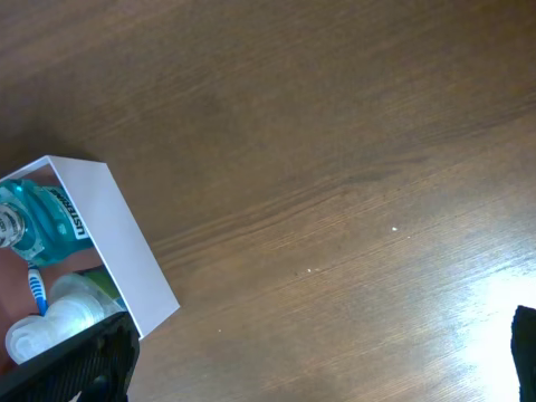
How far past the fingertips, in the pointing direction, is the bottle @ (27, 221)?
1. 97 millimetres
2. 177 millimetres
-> 2. 177 millimetres
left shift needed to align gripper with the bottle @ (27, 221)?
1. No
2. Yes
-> 2. Yes
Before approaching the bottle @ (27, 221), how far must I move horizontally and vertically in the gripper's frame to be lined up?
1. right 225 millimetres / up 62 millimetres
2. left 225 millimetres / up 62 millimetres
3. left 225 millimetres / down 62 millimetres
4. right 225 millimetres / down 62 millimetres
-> 3. left 225 millimetres / down 62 millimetres
